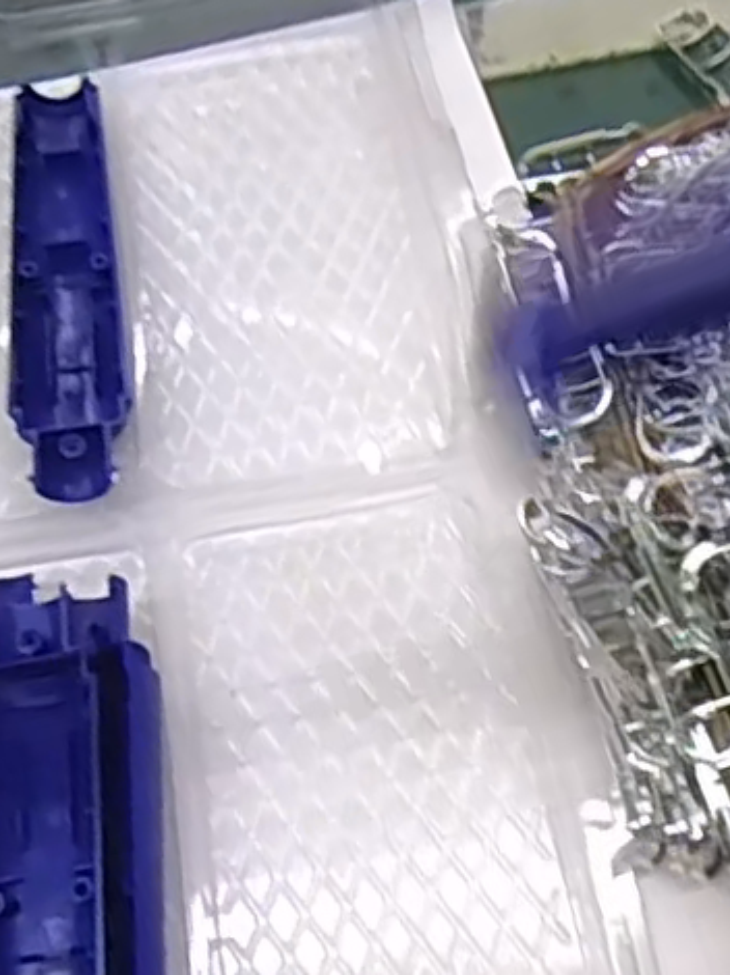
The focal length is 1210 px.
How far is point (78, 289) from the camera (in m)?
0.404
